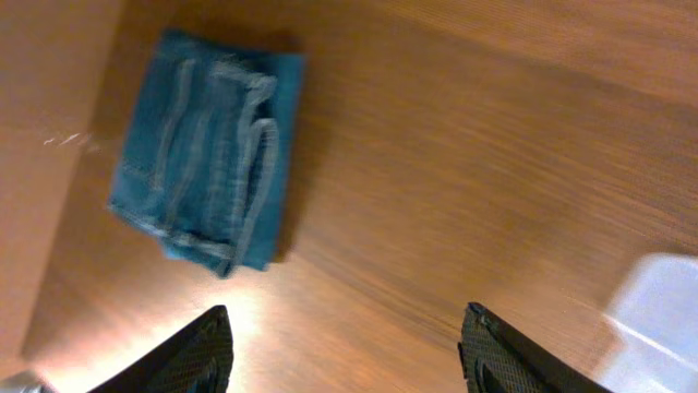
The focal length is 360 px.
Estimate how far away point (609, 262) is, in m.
0.29
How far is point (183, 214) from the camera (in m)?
0.38
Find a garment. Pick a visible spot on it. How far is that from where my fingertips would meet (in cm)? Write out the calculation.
Where the fingertips would meet: pixel (346, 322), depth ≈ 9.5 cm
Garment: pixel (202, 174), depth ≈ 36.9 cm
Ahead = object depth − fingertip depth = 36.9 − 9.5 = 27.4 cm
Right of the fingertips ≈ -15.3 cm
Down from the fingertips ≈ -5.8 cm
Total distance = √(ahead² + right² + down²) = √(27.4² + (-15.3)² + (-5.8)²) = 31.9 cm
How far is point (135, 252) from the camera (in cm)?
47.4
